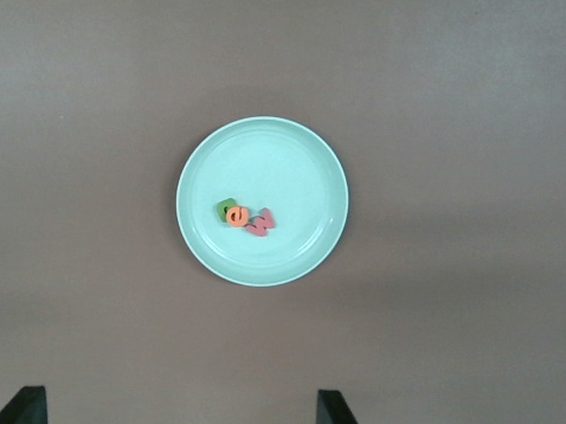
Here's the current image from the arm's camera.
How far forward must the end effector still travel before its fingertips draw even with the blue plate at pixel (x=269, y=162), in millimeters? Reply in plain English. -> To be level with the blue plate at pixel (x=269, y=162), the gripper must still advance 384 mm.
how much left or right till im lined up with the blue plate at pixel (x=269, y=162)
In millimeters, please. Reply in plain English. -> The side offset from the fingertips to the blue plate at pixel (x=269, y=162) works out to 76 mm right.
In the gripper's own coordinates, how far up or down is the blue plate at pixel (x=269, y=162) from its approach axis, in millimeters? Reply in plain English. -> The TCP, moving up or down in the tool frame to center on the blue plate at pixel (x=269, y=162), needs to go 97 mm up.
